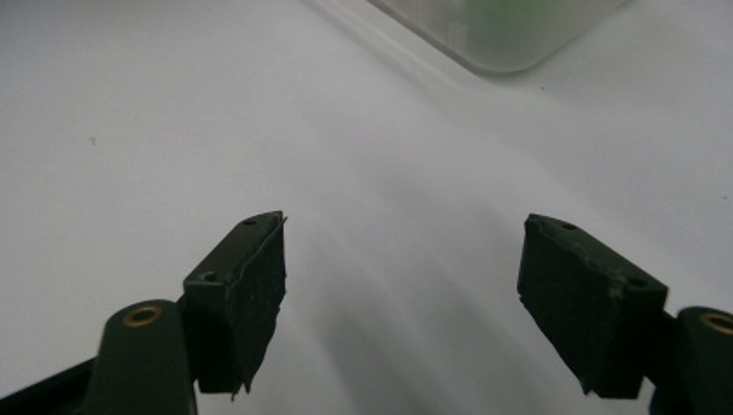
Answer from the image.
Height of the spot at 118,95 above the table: 0 centimeters.
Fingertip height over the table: 2 centimeters.
